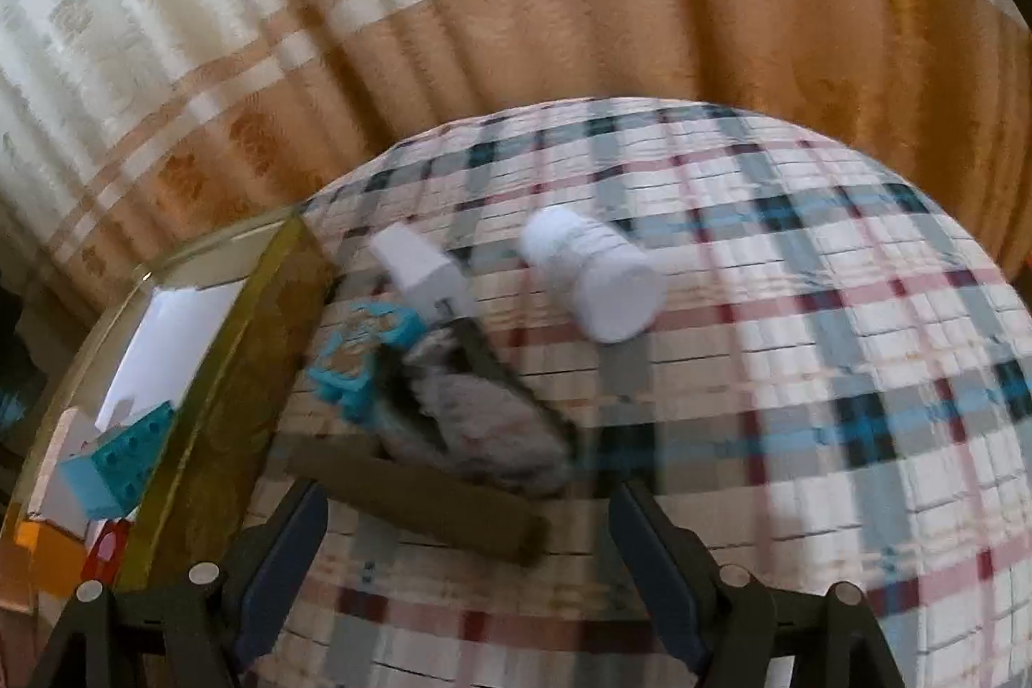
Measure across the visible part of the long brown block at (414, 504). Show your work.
Actual size: about 1.9 cm
Edge pixels: (407, 529), (427, 467)
Apparent size = sqrt((427 - 407)^2 + (529 - 467)^2) = 65 px
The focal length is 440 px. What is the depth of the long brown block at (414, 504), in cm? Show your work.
Distance from the camera = focal length * actual size / apparent size = 440 * 1.9 / 65 = 12.9 cm
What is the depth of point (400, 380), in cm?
13.7
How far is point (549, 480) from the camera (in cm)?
12.0
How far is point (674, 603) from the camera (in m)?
0.069
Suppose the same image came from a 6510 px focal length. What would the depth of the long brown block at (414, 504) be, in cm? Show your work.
Distance from the camera = focal length * actual size / apparent size = 6510 * 1.9 / 65 = 190.3 cm
